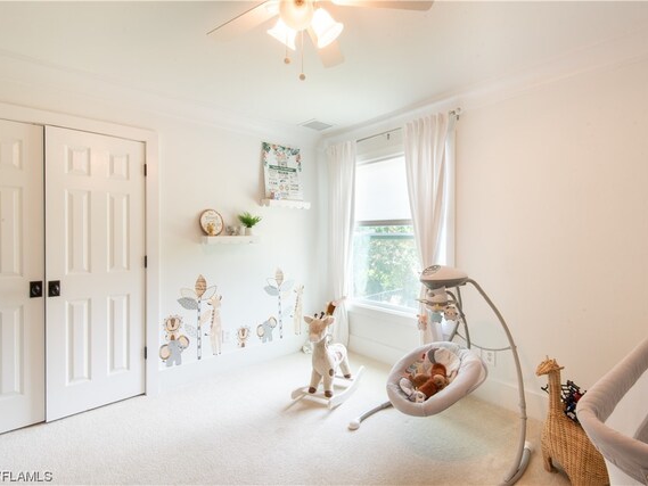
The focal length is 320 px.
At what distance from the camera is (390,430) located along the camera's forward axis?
2.13 meters

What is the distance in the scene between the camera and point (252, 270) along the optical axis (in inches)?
131

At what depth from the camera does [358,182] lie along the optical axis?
3.57 metres

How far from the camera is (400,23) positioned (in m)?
1.73

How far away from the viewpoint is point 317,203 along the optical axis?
385 cm

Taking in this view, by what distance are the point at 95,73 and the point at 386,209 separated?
261cm

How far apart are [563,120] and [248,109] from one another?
254 cm

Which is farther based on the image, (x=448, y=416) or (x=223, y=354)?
(x=223, y=354)

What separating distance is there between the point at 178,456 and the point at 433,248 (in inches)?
91.3

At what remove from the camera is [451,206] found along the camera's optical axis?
2.67 meters

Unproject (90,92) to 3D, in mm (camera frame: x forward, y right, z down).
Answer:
(2472, -1721, -1114)

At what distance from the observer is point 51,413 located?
2.35 m

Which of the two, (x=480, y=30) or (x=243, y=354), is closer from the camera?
(x=480, y=30)

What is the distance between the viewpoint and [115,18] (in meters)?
1.77

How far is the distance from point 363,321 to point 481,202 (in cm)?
177

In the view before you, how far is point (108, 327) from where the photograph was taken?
8.45ft

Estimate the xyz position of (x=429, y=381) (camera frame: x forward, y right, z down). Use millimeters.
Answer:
(2001, 677, 882)

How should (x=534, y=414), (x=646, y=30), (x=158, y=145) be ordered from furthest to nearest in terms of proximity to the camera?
(x=158, y=145) > (x=534, y=414) > (x=646, y=30)

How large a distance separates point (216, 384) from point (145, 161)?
2002 millimetres

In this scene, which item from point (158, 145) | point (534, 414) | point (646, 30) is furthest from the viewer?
point (158, 145)

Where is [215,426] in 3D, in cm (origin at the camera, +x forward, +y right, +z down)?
(225, -74, 126)

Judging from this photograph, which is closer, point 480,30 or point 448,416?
point 480,30

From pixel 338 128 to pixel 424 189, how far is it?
1.30 m
